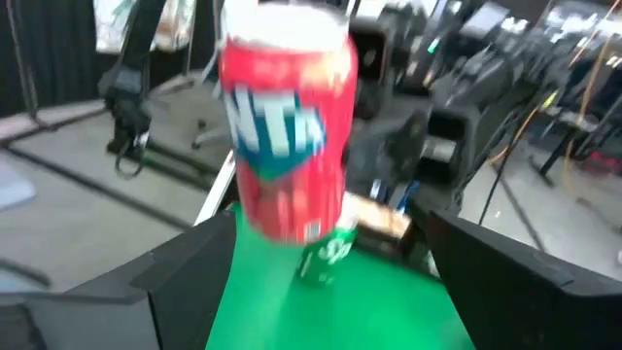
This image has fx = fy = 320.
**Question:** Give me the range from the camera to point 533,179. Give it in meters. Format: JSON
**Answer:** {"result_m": 3.70}

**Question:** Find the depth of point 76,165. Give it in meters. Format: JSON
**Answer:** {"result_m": 1.92}

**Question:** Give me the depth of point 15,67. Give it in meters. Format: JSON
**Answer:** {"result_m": 2.09}

